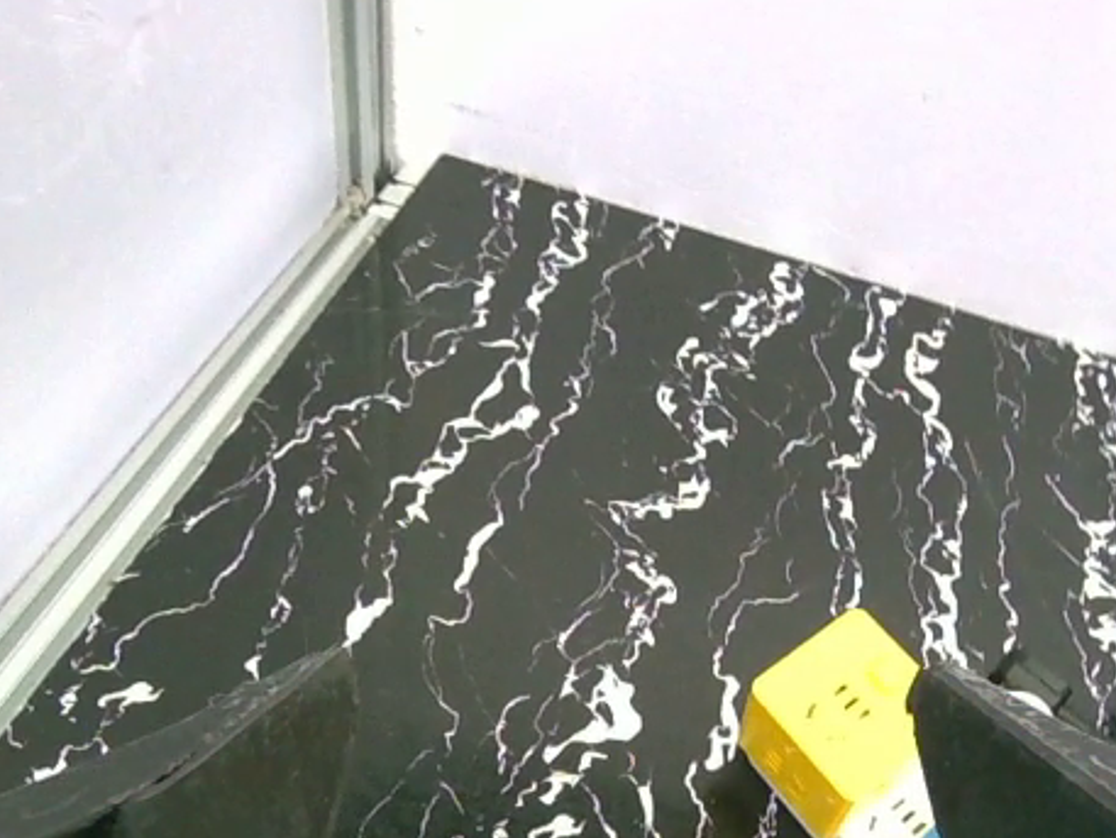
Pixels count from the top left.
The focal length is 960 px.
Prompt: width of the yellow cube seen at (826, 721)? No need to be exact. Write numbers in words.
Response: Eight centimetres

